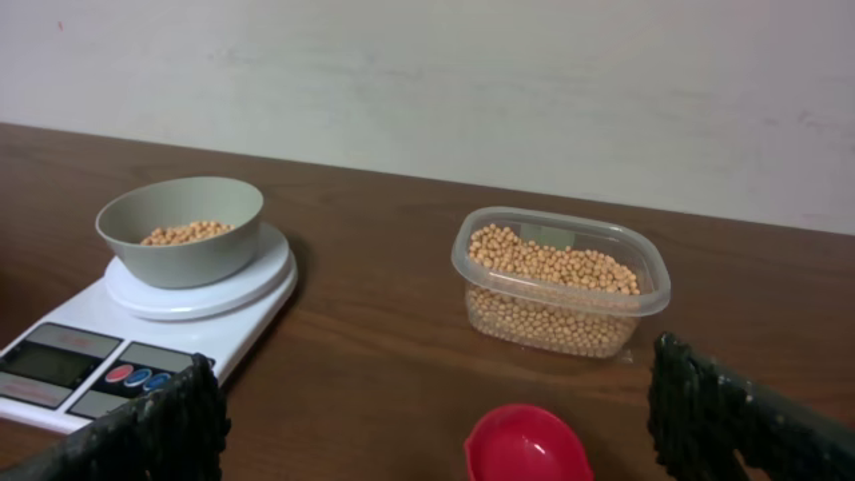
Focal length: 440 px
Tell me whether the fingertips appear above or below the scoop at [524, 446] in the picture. above
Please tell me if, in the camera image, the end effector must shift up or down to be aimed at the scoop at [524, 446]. down
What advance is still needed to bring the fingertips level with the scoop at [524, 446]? about 10.9 cm
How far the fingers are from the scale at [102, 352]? about 29.9 cm
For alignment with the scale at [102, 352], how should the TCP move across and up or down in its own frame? left 22.1 cm; down 12.1 cm
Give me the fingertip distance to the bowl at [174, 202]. about 36.8 cm
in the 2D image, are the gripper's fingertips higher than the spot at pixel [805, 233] no
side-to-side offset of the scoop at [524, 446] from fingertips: right 5.9 cm
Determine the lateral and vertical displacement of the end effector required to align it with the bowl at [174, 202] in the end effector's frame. left 22.3 cm; down 5.8 cm
